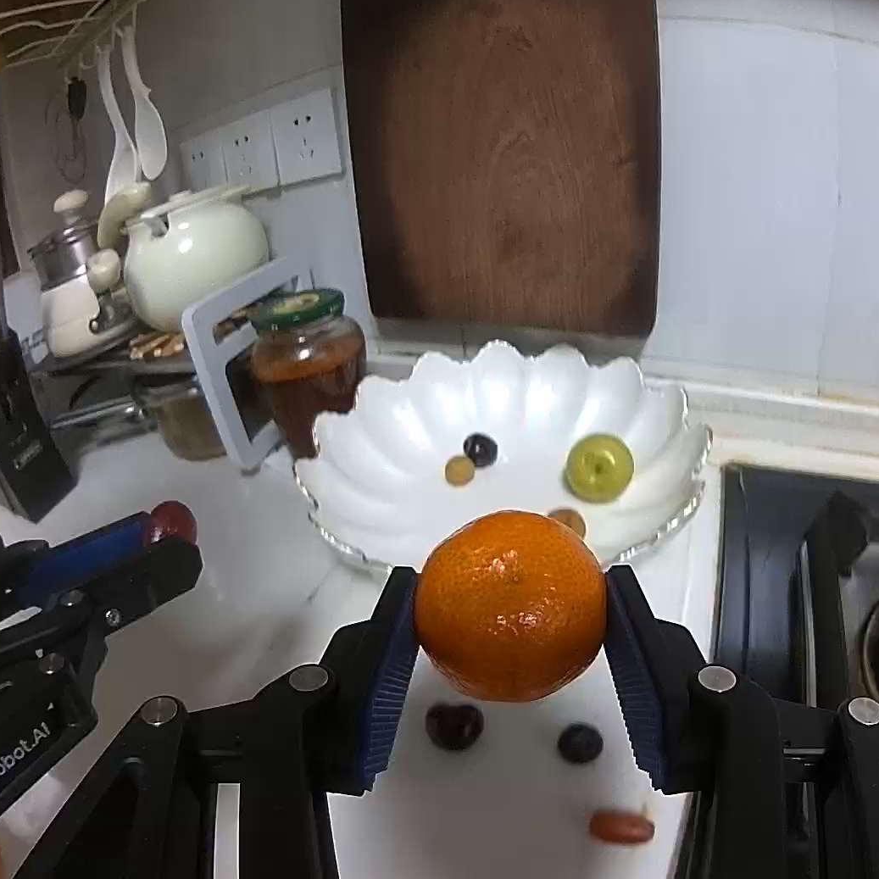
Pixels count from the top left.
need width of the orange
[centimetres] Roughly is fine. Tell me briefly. Approximately 4cm.
